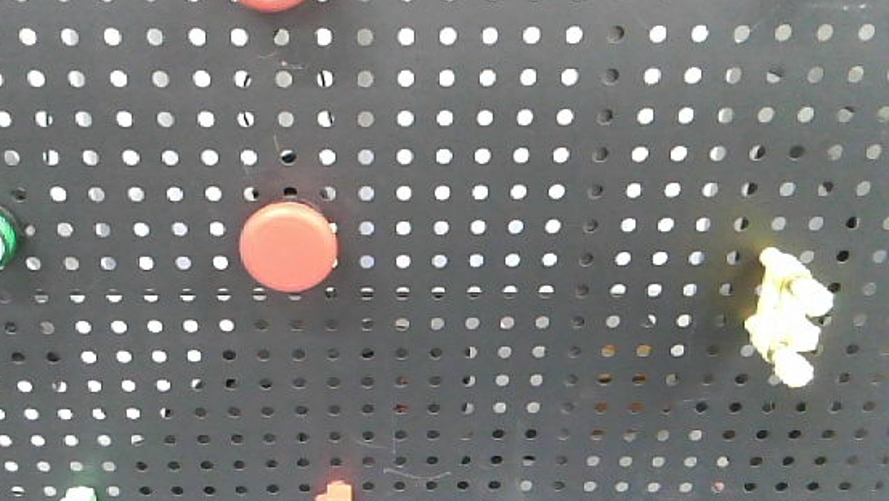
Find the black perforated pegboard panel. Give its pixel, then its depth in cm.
(271, 280), 31.9 cm
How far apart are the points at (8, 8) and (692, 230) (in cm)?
28.8
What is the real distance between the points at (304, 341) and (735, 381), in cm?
20.4
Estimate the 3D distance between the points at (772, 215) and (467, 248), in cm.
12.9
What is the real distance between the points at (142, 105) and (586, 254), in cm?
19.3
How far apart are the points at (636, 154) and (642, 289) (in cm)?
6.3
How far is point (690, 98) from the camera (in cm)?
31.3
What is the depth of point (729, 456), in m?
0.388
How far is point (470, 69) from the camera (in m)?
0.305
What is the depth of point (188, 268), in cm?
34.0
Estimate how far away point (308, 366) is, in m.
0.364
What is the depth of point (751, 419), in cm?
38.1
